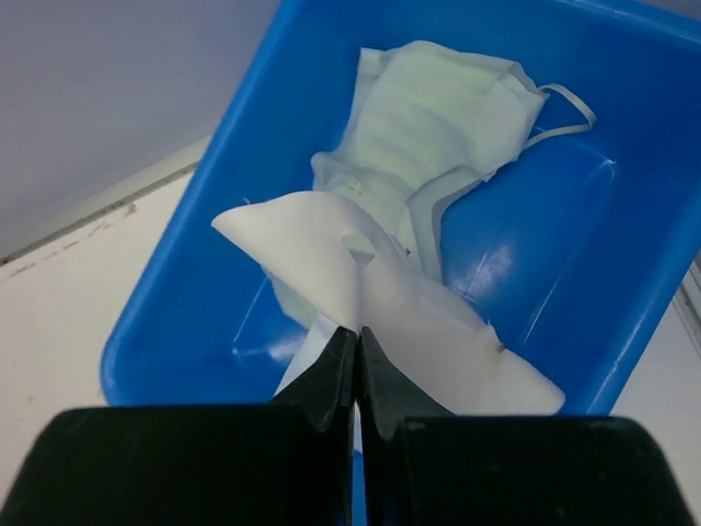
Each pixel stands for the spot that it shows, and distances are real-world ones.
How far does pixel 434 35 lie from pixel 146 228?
345 millimetres

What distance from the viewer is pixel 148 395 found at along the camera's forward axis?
0.317m

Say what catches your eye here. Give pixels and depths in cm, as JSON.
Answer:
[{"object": "blue plastic tub", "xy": [613, 219], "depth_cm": 33.4}]

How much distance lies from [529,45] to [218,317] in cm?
33.1

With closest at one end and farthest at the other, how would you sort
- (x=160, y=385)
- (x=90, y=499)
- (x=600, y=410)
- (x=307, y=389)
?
(x=90, y=499)
(x=307, y=389)
(x=600, y=410)
(x=160, y=385)

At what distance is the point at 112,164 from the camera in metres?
0.458

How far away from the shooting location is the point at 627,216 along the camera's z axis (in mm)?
311

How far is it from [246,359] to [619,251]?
12.80 inches

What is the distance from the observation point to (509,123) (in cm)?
34.3

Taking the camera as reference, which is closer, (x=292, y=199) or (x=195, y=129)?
(x=292, y=199)

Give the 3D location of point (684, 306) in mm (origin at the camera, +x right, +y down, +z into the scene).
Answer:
(269, 30, 353)

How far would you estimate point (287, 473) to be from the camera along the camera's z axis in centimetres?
3.6

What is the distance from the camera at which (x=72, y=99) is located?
1.172 feet

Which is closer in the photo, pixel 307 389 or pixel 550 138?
pixel 307 389

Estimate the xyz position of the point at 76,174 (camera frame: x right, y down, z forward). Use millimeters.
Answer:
(-300, -101, 451)

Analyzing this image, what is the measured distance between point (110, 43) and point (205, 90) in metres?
0.092

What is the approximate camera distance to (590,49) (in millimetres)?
284

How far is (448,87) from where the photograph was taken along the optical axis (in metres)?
0.353
